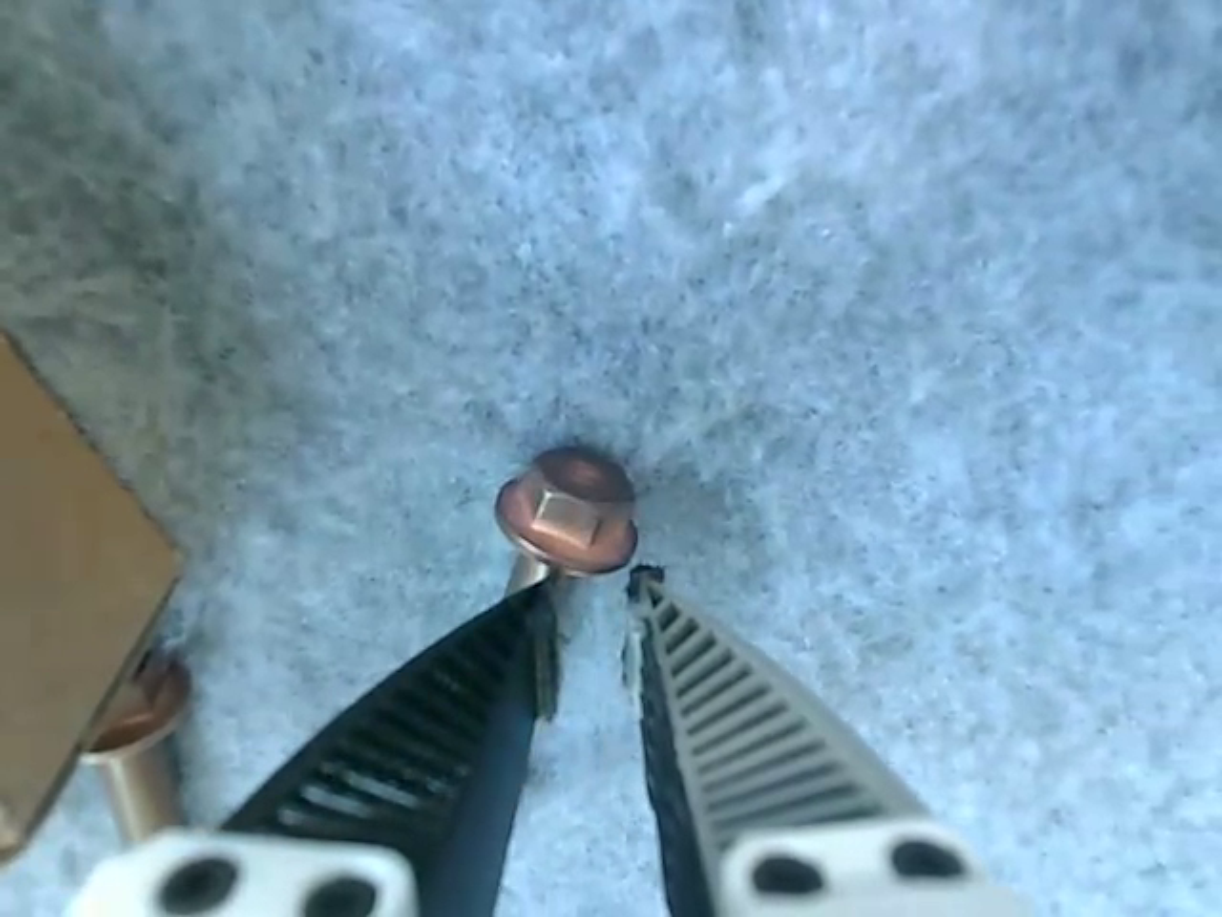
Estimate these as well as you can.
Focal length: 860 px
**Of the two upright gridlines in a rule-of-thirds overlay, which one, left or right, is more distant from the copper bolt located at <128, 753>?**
right

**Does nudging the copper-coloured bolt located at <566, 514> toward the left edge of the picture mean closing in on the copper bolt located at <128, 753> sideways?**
yes

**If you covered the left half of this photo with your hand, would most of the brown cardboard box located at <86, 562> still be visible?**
no

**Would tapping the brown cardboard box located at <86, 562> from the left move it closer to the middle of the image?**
yes

